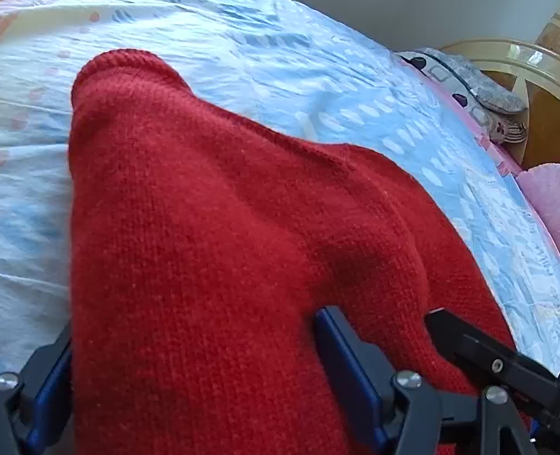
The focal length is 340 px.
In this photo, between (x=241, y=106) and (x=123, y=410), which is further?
(x=241, y=106)

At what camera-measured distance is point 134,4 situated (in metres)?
0.31

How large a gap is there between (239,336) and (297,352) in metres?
0.02

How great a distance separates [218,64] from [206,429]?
0.29 meters

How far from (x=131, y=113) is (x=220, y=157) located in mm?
42

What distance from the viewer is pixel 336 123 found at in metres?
0.31

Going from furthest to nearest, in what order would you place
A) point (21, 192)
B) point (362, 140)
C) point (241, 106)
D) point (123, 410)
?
point (362, 140)
point (241, 106)
point (21, 192)
point (123, 410)

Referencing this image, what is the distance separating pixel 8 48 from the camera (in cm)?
16.3

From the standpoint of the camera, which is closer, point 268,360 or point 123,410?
point 123,410

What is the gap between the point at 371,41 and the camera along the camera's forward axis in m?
1.09

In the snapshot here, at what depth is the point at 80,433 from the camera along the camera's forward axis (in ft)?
0.20

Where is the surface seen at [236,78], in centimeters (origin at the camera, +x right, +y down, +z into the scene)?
(-3.4, -13.1, 27.8)

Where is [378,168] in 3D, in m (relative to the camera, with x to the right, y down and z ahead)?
(0.065, -0.037, 0.213)

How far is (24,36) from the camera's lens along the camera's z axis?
0.589ft

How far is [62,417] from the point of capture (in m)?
0.07

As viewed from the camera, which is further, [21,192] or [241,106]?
[241,106]

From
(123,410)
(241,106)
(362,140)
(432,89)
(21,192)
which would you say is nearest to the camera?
(123,410)

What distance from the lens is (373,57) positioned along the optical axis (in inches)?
30.74

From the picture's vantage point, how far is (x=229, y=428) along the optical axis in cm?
7.4

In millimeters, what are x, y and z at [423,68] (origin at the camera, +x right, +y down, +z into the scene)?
(610, -617, 1176)

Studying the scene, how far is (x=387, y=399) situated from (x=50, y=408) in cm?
8.2

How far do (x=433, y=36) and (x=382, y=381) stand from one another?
2.01 metres

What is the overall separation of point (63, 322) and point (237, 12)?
1.794ft
